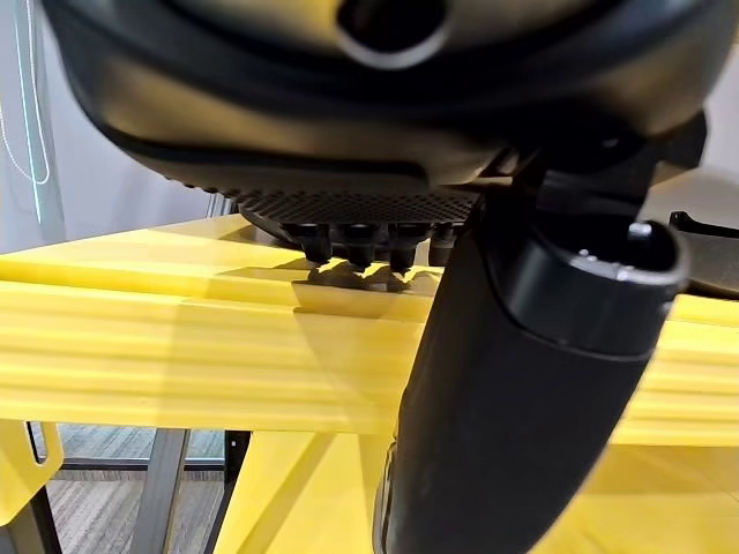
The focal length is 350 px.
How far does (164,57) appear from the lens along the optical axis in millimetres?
41

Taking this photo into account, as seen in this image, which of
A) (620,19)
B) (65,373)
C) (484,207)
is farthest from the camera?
(65,373)

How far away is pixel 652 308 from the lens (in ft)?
0.165

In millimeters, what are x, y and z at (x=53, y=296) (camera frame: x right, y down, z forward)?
(-103, 2, 109)

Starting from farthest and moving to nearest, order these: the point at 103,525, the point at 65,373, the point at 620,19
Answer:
1. the point at 103,525
2. the point at 65,373
3. the point at 620,19

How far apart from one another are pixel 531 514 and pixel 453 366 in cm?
3.3

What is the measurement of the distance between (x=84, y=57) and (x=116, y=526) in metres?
0.960

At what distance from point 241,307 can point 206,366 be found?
2.4cm

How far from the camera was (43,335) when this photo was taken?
0.110 metres

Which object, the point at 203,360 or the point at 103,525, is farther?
the point at 103,525

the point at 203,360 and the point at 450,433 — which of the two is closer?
the point at 450,433

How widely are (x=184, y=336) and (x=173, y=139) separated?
0.265 ft

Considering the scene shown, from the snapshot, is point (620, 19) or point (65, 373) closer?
point (620, 19)

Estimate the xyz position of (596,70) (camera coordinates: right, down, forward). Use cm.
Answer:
(2.6, -2.6, 4.2)

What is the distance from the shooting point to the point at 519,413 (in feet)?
0.197

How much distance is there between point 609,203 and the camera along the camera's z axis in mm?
53

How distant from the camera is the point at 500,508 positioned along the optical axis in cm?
6.9

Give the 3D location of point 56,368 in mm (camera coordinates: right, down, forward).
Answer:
(-106, 25, 112)

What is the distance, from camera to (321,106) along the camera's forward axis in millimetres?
46

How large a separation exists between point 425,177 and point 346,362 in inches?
3.05

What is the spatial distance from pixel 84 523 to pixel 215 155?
3.206 ft

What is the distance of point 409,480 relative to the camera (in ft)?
0.257

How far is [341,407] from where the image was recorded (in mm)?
124
